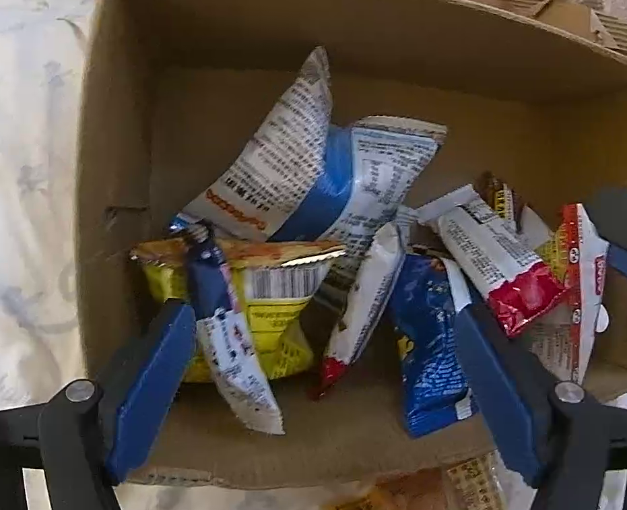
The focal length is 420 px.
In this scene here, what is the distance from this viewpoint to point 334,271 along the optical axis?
20.4cm

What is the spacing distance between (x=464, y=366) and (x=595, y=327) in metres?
0.138

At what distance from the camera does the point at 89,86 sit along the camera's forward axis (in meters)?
0.107

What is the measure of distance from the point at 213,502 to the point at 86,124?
0.645ft

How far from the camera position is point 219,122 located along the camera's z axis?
20.9 centimetres

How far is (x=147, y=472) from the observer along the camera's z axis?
0.420 feet

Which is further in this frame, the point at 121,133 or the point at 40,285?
the point at 40,285

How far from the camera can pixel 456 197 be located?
0.778 ft

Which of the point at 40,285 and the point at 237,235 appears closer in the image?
the point at 237,235

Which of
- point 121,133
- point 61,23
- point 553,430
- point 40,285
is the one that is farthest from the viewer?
point 61,23

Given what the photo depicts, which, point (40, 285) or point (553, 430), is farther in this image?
point (40, 285)

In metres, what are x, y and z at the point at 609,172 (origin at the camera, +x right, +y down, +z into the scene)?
(0.185, -0.045, 0.207)

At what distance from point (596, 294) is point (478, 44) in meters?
0.141

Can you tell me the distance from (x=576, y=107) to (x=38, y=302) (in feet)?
1.205

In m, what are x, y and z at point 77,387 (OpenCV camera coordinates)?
(-0.048, 0.029, 0.073)

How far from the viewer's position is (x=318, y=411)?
0.189 metres

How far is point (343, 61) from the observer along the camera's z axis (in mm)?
197

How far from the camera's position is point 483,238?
205 mm

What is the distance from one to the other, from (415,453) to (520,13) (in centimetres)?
33.4

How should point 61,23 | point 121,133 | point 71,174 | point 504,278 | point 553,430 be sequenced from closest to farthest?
point 553,430 < point 121,133 < point 504,278 < point 71,174 < point 61,23

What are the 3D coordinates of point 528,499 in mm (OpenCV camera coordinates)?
(144, 176, 223)

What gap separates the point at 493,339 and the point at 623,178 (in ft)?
0.622

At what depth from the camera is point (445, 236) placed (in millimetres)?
218
